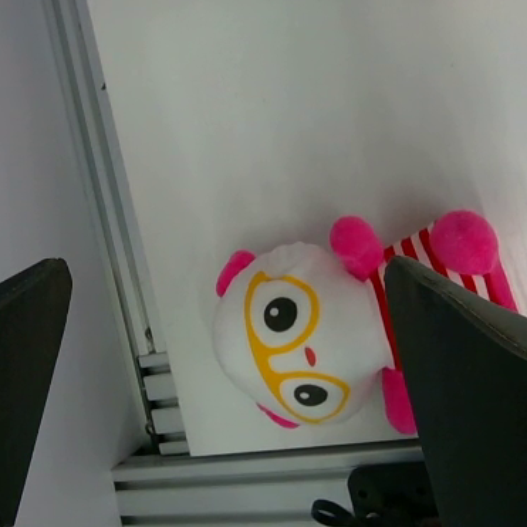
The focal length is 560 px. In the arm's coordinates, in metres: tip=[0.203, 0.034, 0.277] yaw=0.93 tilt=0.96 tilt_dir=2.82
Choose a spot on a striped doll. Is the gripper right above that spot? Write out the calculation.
Striped doll: at (301, 331)
Where the gripper would land: (366, 240)
Gap right in the image ≈ -0.033 m
Gap up in the image ≈ -0.052 m
Image right, in the arm's axes = (cos(yaw), sin(yaw)) = (cos(0.93), sin(0.93)) = (0.598, 0.802)
Image up, in the arm's axes = (-sin(yaw), cos(yaw)) = (-0.802, 0.598)
Move = gap right · image right + gap up · image up = -0.033 · (0.598, 0.802) + (-0.052) · (-0.802, 0.598) = (0.022, -0.058) m
Target = tip + move = (0.203, 0.034) + (0.022, -0.058) = (0.225, -0.024) m
Length of the move = √(0.022² + (-0.058)²) = 0.062 m
Lined up (within 0.02 m)? 0.062 ≥ 0.02, so no
